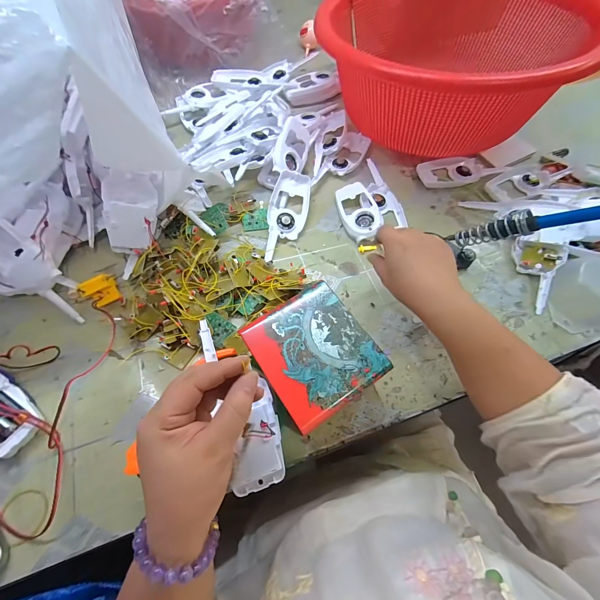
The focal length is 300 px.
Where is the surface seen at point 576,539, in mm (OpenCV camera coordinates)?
(198, 171, 213)

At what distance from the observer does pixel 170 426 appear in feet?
0.614

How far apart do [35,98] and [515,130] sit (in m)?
0.633

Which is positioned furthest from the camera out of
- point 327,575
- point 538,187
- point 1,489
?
point 538,187

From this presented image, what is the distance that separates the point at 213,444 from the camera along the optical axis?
0.617 feet

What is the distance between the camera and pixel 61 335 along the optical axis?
0.396 metres

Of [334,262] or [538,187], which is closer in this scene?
[334,262]

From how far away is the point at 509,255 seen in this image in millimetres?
443

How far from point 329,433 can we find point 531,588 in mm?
192

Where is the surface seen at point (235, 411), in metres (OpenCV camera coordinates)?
(-0.043, 0.074, 0.197)

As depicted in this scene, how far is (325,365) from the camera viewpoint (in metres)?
0.285

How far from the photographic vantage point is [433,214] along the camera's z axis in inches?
19.23

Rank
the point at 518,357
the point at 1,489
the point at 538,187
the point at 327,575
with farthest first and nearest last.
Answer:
the point at 538,187
the point at 1,489
the point at 518,357
the point at 327,575

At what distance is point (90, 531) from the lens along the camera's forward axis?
0.305 meters

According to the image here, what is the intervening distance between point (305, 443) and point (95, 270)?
37.7 cm

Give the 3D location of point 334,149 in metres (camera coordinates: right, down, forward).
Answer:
(0.059, -0.261, 0.515)

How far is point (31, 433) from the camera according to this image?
1.080 feet

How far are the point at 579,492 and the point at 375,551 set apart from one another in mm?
170

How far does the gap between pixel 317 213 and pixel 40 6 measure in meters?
0.355

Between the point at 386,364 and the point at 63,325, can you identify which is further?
the point at 63,325

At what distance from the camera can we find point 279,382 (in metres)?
0.279

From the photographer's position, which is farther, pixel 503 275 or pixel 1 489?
pixel 503 275

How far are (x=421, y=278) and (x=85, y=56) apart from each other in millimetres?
342
